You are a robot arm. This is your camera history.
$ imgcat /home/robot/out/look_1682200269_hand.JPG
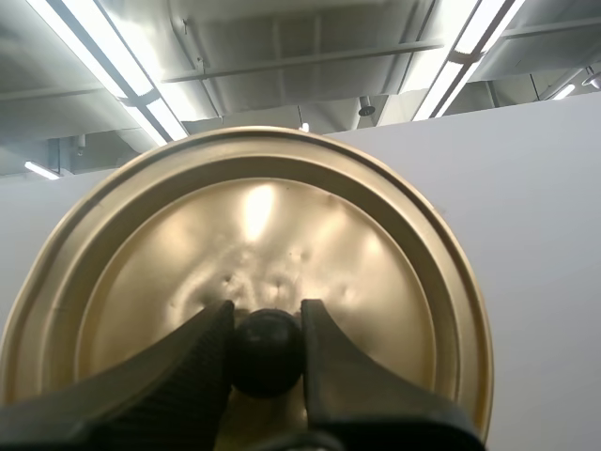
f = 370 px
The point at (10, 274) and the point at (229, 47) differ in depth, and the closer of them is the point at (10, 274).
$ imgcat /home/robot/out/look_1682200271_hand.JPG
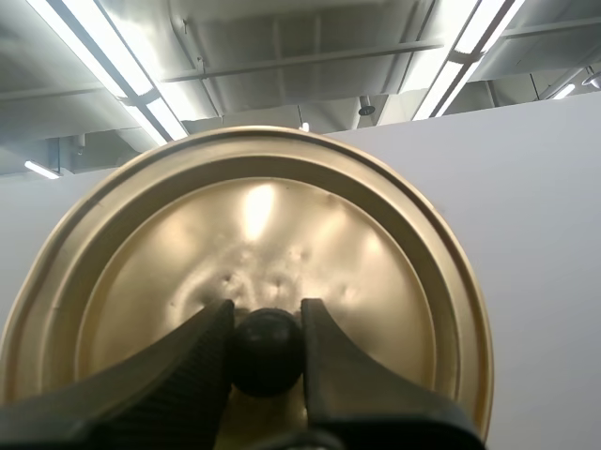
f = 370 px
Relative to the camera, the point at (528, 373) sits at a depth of 15.4 inches.
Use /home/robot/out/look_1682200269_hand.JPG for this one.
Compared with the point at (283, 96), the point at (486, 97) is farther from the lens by 27.4 inches.
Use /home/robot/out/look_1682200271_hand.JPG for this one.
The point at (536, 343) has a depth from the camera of 15.6 inches.
